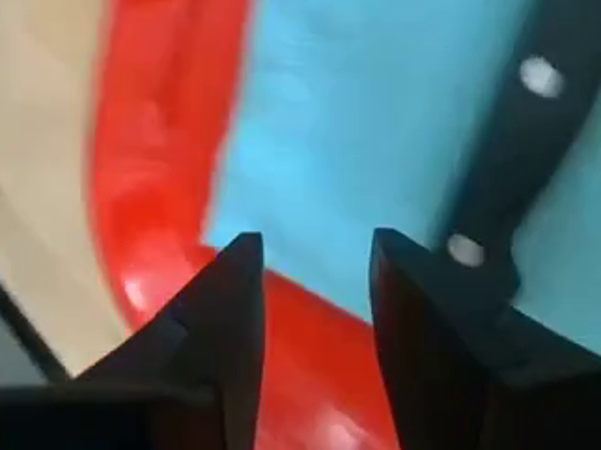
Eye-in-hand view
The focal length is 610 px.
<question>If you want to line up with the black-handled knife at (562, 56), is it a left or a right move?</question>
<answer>right</answer>
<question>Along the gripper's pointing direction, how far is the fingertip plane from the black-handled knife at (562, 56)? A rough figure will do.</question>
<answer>about 0.02 metres</answer>
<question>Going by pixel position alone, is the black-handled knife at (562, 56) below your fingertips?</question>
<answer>no</answer>
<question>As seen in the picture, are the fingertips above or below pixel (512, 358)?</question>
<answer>above</answer>
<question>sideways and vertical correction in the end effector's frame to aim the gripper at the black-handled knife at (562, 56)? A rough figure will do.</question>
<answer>right: 0.05 metres; up: 0.03 metres</answer>
